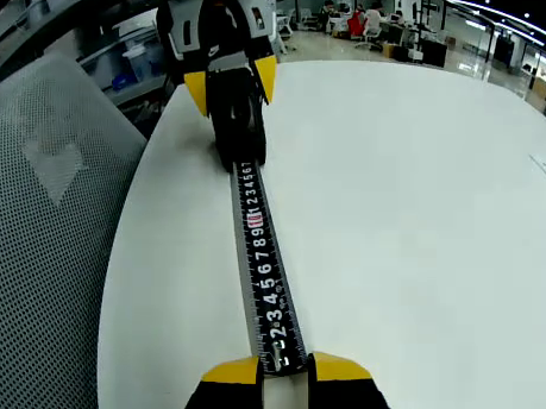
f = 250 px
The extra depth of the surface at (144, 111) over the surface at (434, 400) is 1.202 m.
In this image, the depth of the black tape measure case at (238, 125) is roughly 0.206 m.
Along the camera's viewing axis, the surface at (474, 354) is 0.096 m out.
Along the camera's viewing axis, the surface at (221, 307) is 0.143 m out.
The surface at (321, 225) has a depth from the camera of 0.180 m.
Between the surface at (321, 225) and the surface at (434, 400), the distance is 0.142 m.
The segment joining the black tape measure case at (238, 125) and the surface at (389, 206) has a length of 0.142 m.
